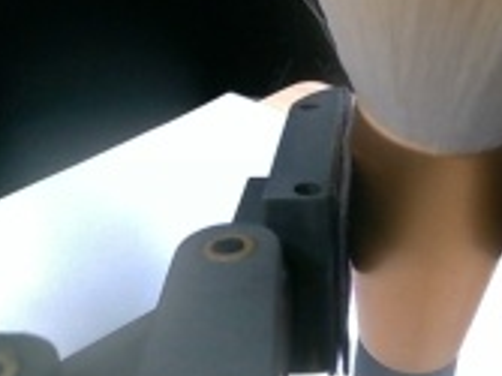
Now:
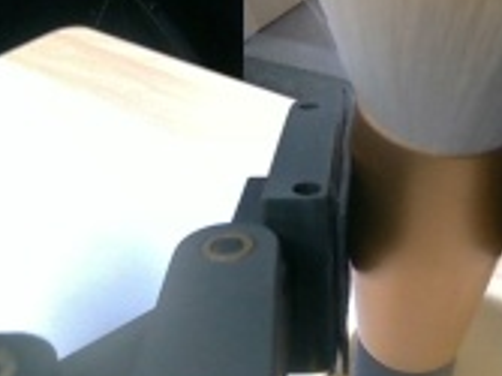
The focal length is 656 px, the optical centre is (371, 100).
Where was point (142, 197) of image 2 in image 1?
hidden
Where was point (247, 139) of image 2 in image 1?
hidden
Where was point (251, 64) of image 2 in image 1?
hidden
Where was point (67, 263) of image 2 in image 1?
hidden
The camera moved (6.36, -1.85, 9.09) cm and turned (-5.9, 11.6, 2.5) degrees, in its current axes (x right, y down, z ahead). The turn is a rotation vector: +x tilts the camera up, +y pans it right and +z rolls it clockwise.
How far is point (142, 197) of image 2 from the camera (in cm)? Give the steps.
In image 1: hidden, so can't triangulate
Depth ~ 37.8 cm
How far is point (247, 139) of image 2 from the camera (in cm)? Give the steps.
In image 1: hidden, so can't triangulate
Depth ~ 45.7 cm
